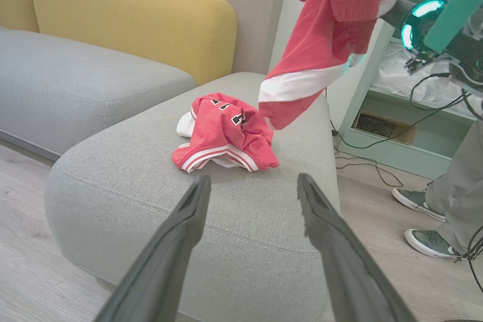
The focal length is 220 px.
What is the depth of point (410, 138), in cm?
135.5
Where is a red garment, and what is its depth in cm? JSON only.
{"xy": [306, 67], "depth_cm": 23.5}
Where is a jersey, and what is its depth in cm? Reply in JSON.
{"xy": [226, 133], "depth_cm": 35.0}
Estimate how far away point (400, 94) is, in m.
1.186
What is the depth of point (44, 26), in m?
1.203
